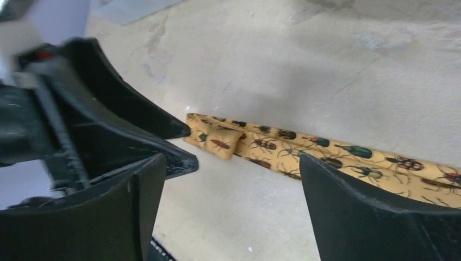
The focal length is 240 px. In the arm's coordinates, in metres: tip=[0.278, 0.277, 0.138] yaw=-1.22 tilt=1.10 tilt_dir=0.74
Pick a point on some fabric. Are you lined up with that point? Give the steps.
Fabric: at (424, 181)
Where the gripper would land if lowered vertically: (304, 156)
Error right in the image ≈ 0.101 m
Error up in the image ≈ -0.019 m
Image right, in the arm's axes = (cos(yaw), sin(yaw)) = (cos(-1.22), sin(-1.22)) = (0.344, -0.939)
Image up, in the arm's axes = (-sin(yaw), cos(yaw)) = (0.939, 0.344)
Move = error right · image right + error up · image up = 0.101 · (0.344, -0.939) + (-0.019) · (0.939, 0.344) = (0.017, -0.101) m
New position = tip + move = (0.278, 0.277) + (0.017, -0.101) = (0.295, 0.176) m
Distance to move = √(0.017² + (-0.101)²) = 0.102 m
Lined up (within 0.02 m)? 0.102 ≥ 0.02, so no
